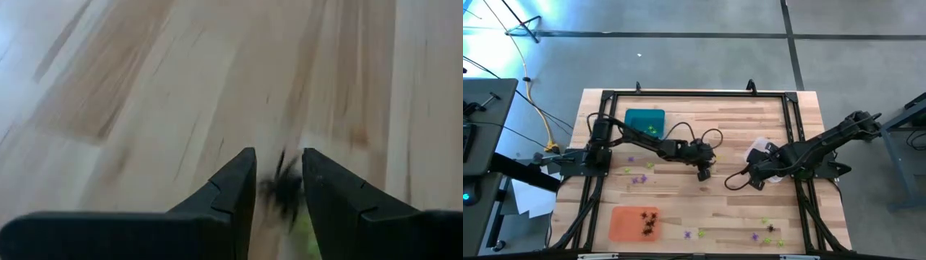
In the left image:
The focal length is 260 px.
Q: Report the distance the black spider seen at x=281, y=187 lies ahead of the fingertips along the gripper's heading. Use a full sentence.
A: Ignoring sideways offset, the black spider seen at x=281, y=187 is ahead of the fingertips along the gripper's axis by 0.6 cm.
